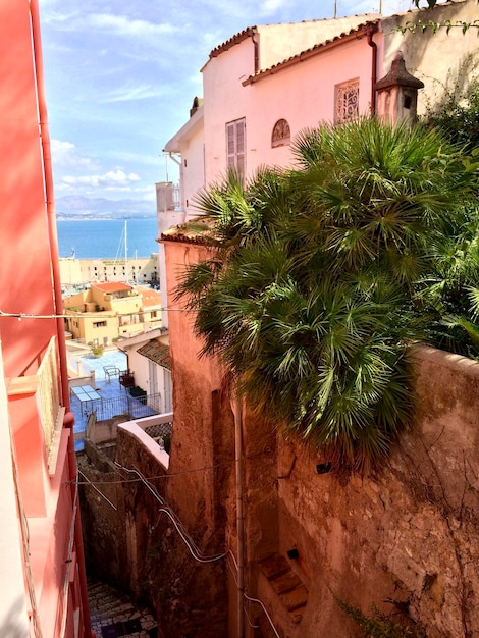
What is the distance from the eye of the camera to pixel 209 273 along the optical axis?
6086 millimetres

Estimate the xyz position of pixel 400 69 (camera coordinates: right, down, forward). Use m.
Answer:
(2.48, -3.85, 7.99)

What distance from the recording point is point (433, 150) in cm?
474

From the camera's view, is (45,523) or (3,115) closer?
(45,523)

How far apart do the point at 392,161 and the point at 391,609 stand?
4.07 m

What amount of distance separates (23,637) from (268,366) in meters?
2.63

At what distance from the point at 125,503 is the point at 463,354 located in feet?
31.6

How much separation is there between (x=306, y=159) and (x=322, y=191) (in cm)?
93

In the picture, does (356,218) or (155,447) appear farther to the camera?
(155,447)

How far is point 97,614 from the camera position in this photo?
11.8 m

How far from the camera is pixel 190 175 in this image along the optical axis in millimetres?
19328

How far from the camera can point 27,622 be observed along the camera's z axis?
308 cm

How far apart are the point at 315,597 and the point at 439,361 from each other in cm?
349

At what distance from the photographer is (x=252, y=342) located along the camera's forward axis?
183 inches

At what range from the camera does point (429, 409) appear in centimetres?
429

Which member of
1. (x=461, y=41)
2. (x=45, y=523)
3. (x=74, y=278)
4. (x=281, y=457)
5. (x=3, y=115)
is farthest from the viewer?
(x=74, y=278)

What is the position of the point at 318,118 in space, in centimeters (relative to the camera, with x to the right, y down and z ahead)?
(160, -406, 1048)

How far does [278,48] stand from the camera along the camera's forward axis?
40.9ft

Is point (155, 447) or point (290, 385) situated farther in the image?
point (155, 447)

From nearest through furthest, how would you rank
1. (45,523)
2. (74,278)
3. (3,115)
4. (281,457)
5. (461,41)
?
(45,523), (3,115), (281,457), (461,41), (74,278)

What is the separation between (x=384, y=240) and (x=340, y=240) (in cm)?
42

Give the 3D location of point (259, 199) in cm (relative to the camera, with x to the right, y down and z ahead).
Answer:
(23, -136, 588)

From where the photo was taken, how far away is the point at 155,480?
34.5 feet
